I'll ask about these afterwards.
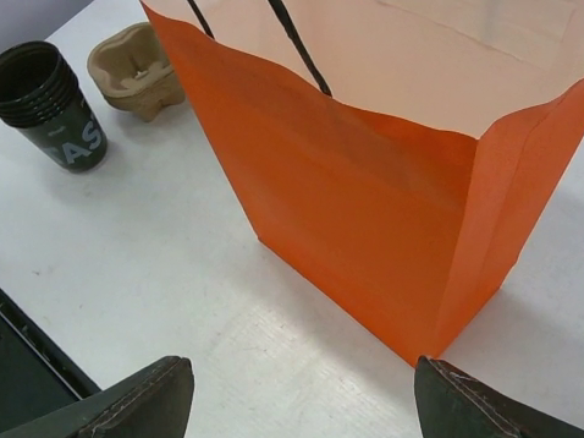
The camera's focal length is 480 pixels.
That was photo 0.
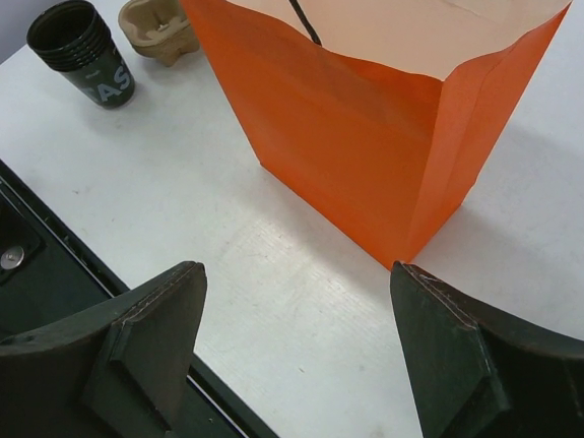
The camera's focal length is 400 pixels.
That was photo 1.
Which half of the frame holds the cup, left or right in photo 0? Left
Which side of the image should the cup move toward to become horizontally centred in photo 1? Right
